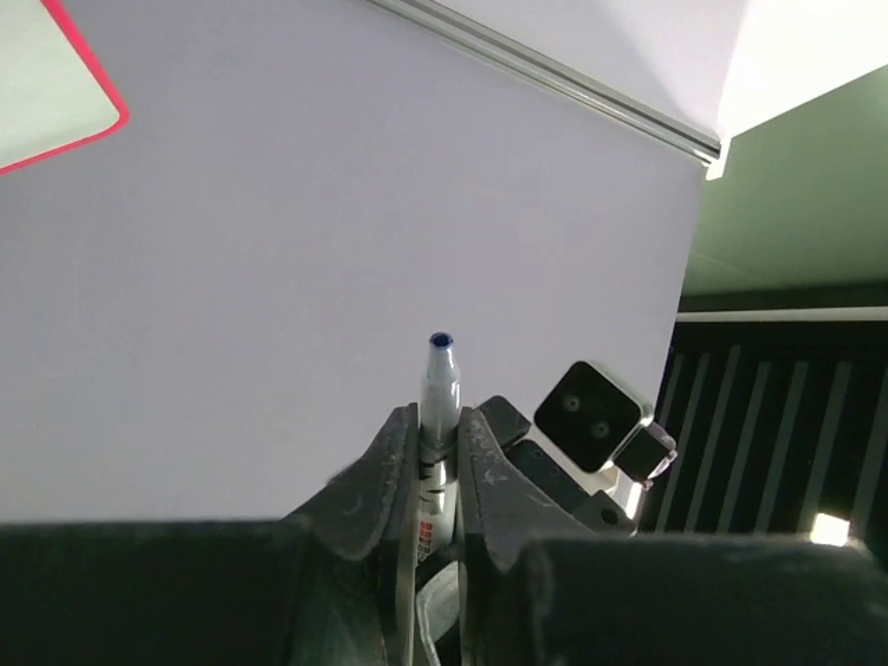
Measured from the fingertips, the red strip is 10.9 in away.
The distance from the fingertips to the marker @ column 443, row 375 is 1.1 in.
